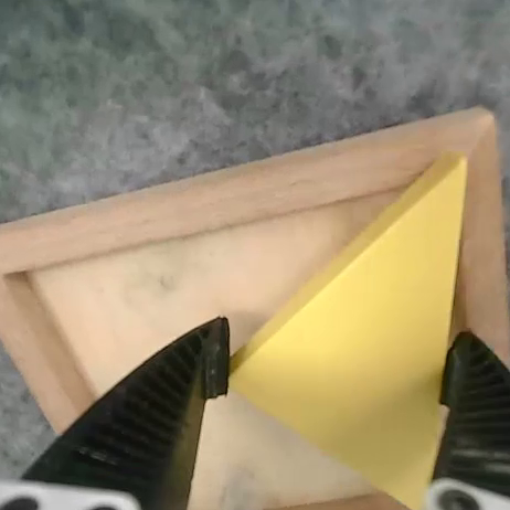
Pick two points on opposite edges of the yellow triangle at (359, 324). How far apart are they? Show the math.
True size ≈ 3.7 cm
Edge pixels: (275, 316), (448, 333)
Size in pixels = sqrt((448 - 275)^2 + (333 - 316)^2) = 174 px
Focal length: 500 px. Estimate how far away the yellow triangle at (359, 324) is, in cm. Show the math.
Depth = focal length * true size / size in pixels = 500 * 3.7 / 174 = 10.6 cm
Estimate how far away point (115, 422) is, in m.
0.089
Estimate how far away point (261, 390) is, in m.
0.115
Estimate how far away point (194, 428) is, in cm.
9.9
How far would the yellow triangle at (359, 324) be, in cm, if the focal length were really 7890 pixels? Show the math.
Depth = focal length * true size / size in pixels = 7890 * 3.7 / 174 = 167.8 cm
